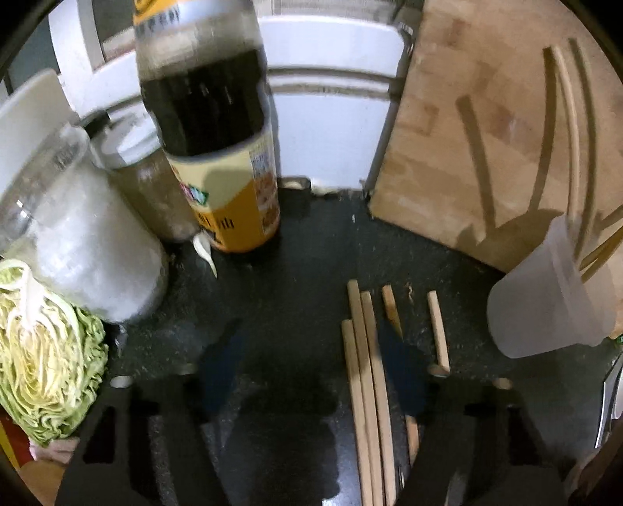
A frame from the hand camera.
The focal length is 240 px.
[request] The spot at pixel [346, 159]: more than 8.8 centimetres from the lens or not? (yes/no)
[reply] yes
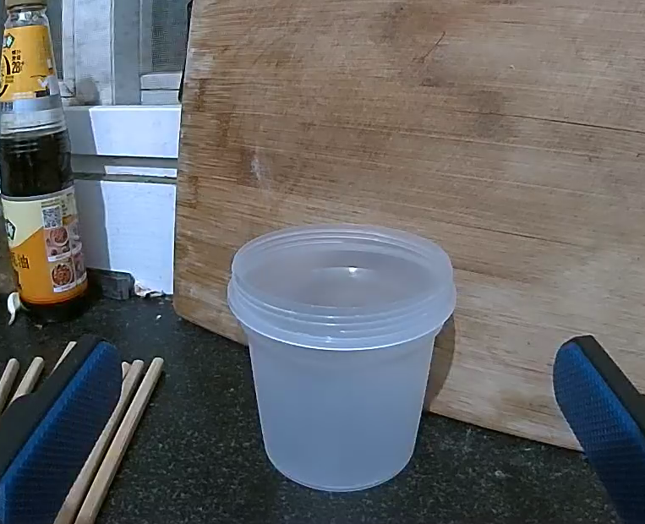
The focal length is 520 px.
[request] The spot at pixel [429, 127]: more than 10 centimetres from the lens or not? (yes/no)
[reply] yes
